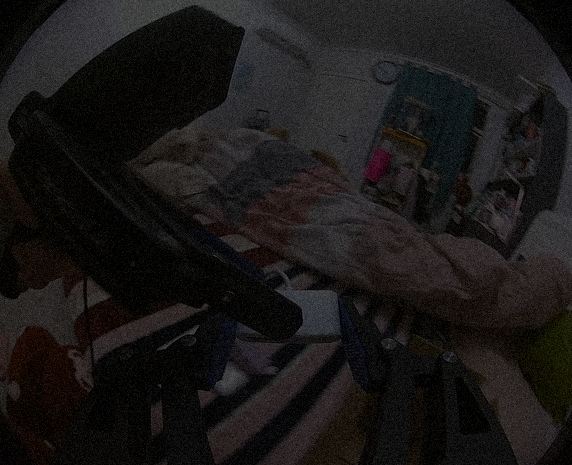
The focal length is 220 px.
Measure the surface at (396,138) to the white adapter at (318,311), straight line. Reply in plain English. About 288.3 centimetres, straight-line.
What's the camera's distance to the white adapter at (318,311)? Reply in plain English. The white adapter at (318,311) sits about 11.2 centimetres away.
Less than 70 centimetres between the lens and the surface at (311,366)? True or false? True
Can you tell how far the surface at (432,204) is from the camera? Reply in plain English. It's about 216.6 centimetres away.
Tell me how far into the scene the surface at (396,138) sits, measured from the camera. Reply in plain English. The surface at (396,138) sits about 226.7 centimetres away.
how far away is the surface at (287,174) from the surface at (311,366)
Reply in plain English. My estimate is 58.3 centimetres.
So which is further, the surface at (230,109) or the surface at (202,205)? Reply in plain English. the surface at (230,109)
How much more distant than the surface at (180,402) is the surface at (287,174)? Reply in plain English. It's 66.2 centimetres deeper.
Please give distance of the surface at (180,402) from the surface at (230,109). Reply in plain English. My estimate is 276.4 centimetres.
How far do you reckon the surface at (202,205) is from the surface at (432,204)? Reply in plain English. The distance is about 253.0 centimetres.
